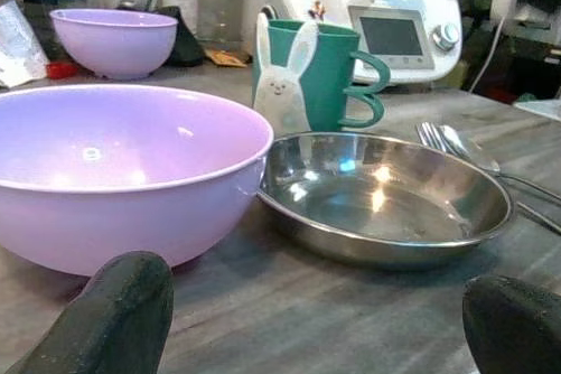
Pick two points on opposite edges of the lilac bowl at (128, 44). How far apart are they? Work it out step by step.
Physical size ≈ 11.9 cm
Edges: (60, 41), (172, 47)
Size in pixels = sqrt((172 - 60)^2 + (47 - 41)^2) = 112 px
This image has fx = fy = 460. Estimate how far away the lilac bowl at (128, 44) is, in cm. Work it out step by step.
Depth = focal length * physical size / size in pixels = 460 * 11.9 / 112 = 48.9 cm
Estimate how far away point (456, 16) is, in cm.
64.8
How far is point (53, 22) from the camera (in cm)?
48.6
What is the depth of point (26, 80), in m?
0.480
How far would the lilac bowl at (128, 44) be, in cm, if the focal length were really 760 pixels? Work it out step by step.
Depth = focal length * physical size / size in pixels = 760 * 11.9 / 112 = 80.8 cm
